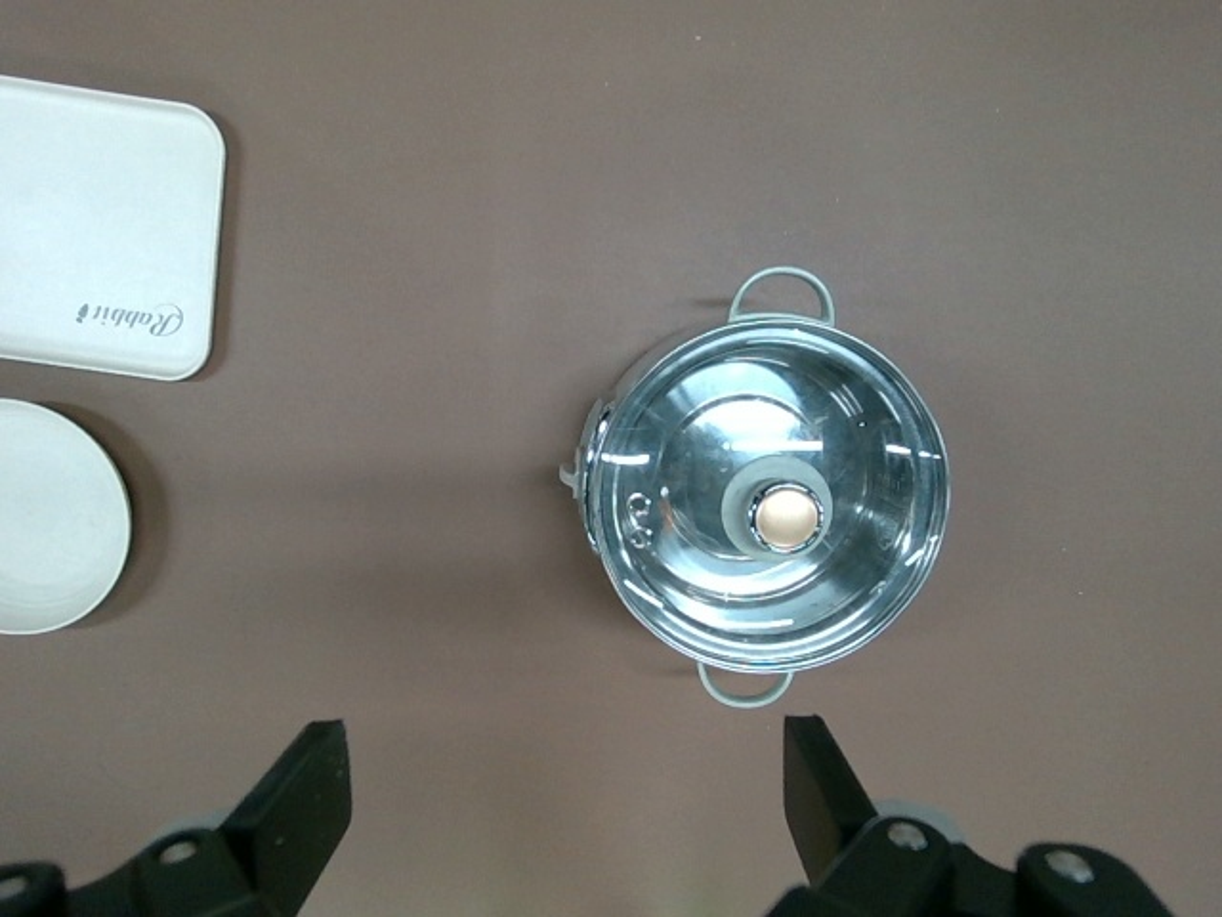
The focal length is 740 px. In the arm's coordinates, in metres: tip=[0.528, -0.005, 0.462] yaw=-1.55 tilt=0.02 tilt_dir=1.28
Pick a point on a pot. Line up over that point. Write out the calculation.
Pot: at (757, 478)
Spot straight below the gripper: (606, 492)
Error right in the picture ≈ 0.095 m
Error up in the picture ≈ 0.015 m
Picture right, in the arm's axes = (cos(yaw), sin(yaw)) = (cos(-1.55), sin(-1.55)) = (0.021, -1.000)
Picture up, in the arm's axes = (-sin(yaw), cos(yaw)) = (1.000, 0.021)
Move = error right · picture right + error up · picture up = 0.095 · (0.021, -1.000) + 0.015 · (1.000, 0.021) = (0.017, -0.095) m
New position = tip + move = (0.528, -0.005) + (0.017, -0.095) = (0.545, -0.100) m
Length of the move = √(0.017² + (-0.095)²) = 0.097 m
Already lined up (within 0.02 m)? 0.097 ≥ 0.02, so no
